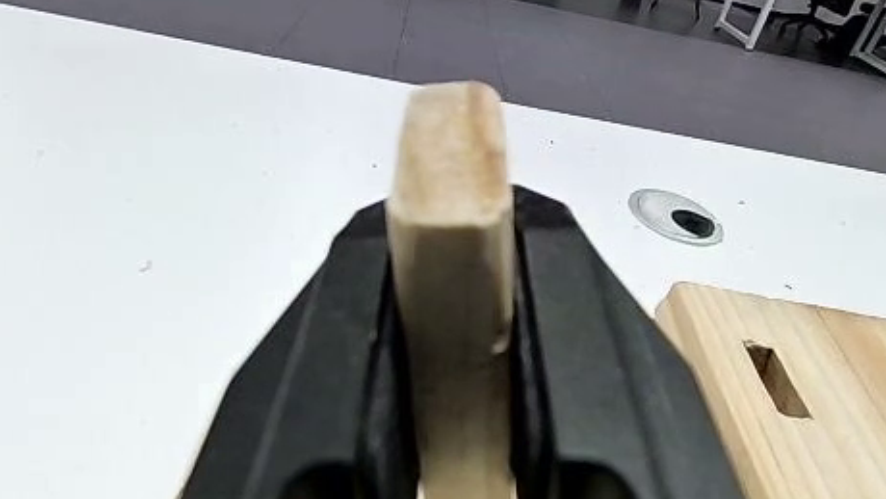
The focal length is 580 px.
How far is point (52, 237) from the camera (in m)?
0.249
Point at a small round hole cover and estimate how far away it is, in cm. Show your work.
Position in the image: (675, 216)
Opposite edges: (631, 195), (721, 240)
Size in pixels = sqrt((721 - 631)^2 + (240 - 195)^2) = 101 px
True size ≈ 6.3 cm
Distance = focal length * true size / size in pixels = 580 * 6.3 / 101 = 36.2 cm
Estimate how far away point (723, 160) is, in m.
0.475
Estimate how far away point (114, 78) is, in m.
0.374
